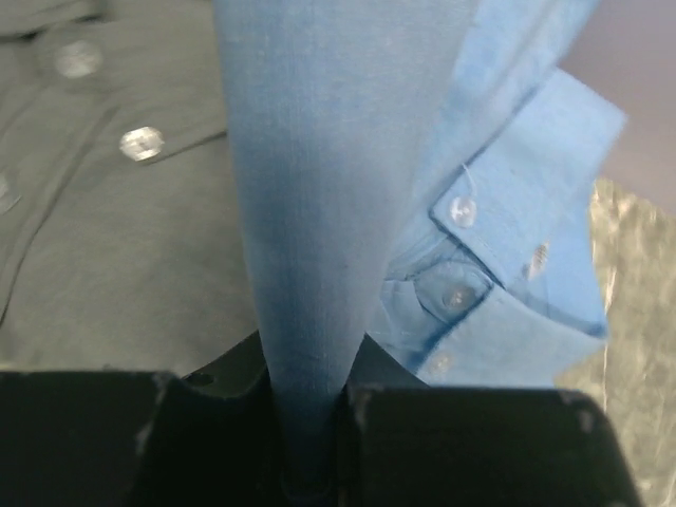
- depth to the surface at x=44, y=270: 178 millimeters.
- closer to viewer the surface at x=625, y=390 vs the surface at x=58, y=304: The surface at x=58, y=304.
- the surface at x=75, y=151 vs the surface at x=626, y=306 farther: The surface at x=626, y=306.
